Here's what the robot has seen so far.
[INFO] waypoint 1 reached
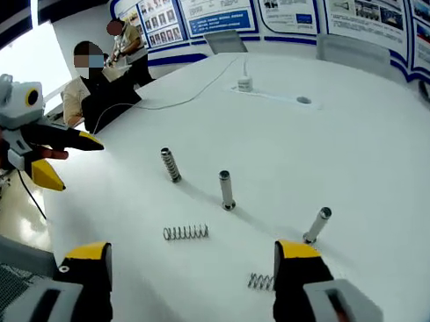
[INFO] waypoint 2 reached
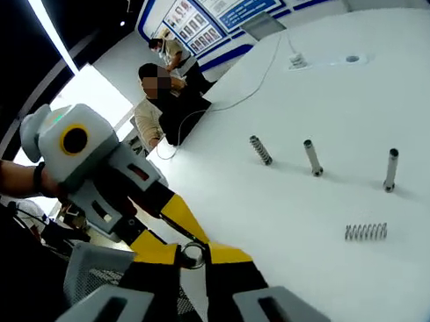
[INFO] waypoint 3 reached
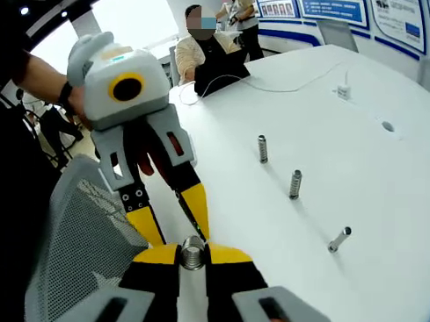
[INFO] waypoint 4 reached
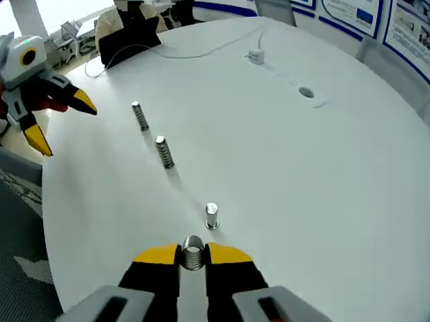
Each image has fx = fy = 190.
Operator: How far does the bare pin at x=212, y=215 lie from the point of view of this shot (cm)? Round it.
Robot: 17 cm
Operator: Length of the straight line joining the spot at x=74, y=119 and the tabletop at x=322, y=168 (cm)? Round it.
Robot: 53 cm
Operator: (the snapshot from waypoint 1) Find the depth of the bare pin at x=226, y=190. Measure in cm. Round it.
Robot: 20 cm
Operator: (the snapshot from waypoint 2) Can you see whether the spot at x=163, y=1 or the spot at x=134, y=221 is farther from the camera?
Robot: the spot at x=163, y=1
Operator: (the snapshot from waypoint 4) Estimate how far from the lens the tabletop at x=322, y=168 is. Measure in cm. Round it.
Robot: 26 cm
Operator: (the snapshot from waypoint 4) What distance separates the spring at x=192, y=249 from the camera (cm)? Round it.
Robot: 11 cm
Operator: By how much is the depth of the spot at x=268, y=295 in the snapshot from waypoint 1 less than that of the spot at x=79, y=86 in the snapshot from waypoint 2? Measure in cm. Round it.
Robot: 310 cm
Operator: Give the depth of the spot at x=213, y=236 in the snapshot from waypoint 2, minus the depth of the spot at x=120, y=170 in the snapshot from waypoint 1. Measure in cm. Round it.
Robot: -5 cm
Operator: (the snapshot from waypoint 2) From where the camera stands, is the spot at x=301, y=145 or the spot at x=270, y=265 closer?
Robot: the spot at x=270, y=265
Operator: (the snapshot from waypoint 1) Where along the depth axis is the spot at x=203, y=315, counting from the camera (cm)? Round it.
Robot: 13 cm
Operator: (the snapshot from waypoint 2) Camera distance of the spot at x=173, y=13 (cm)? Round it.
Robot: 256 cm
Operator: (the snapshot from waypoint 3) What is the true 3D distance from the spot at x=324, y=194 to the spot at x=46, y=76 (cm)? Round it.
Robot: 47 cm
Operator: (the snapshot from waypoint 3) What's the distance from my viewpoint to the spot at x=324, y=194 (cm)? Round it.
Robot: 26 cm
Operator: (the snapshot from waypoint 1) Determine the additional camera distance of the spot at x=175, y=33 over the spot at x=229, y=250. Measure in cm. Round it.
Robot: 232 cm
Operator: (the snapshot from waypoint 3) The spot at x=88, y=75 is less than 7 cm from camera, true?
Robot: nope
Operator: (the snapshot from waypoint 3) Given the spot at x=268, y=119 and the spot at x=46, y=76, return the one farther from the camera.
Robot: the spot at x=268, y=119
